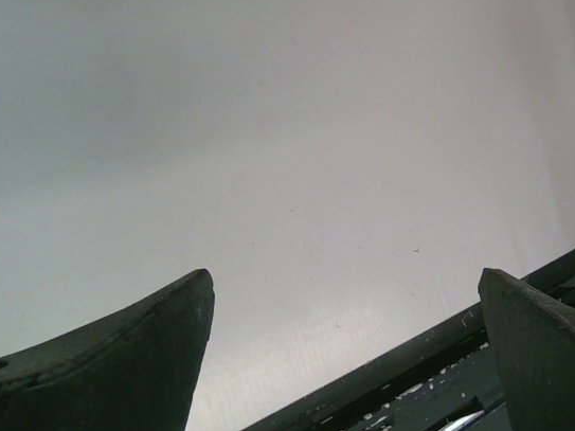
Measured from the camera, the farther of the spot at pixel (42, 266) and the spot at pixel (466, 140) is the spot at pixel (466, 140).
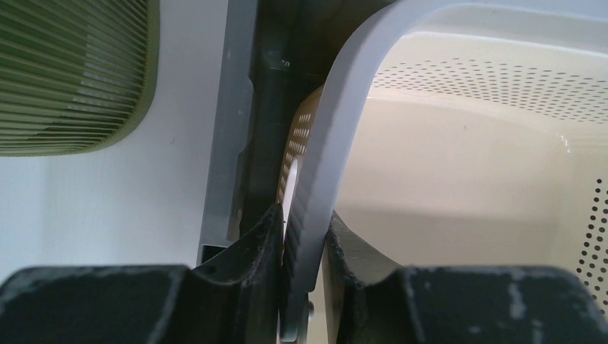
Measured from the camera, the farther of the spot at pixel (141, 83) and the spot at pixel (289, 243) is the spot at pixel (141, 83).
